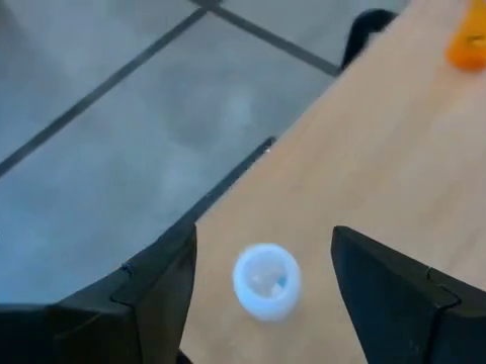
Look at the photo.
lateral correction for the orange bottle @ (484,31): Right.
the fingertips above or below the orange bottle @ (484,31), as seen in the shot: Below.
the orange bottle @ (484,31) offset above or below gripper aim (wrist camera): Up by 8.2 cm.
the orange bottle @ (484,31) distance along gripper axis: 18.9 cm.
